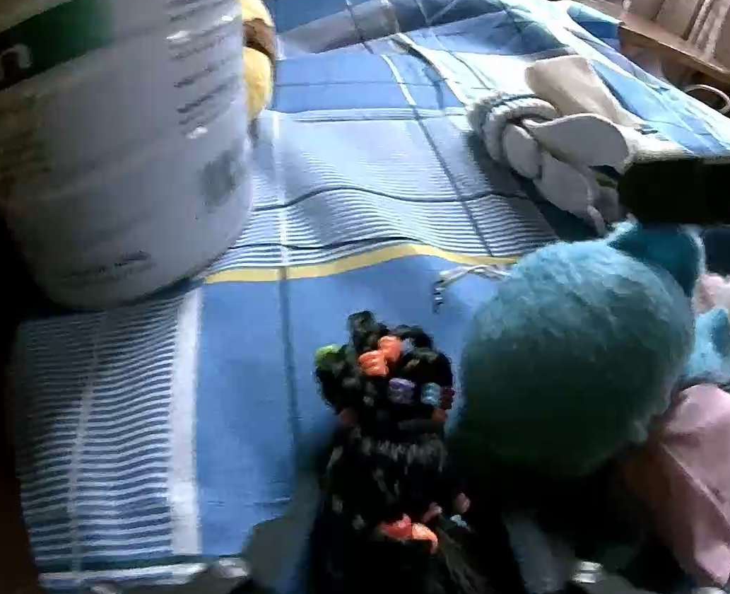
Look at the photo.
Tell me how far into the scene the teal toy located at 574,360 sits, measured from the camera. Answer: 9.1 centimetres
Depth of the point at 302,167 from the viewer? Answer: 22.4 centimetres
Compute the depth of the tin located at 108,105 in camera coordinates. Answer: 10.7 centimetres
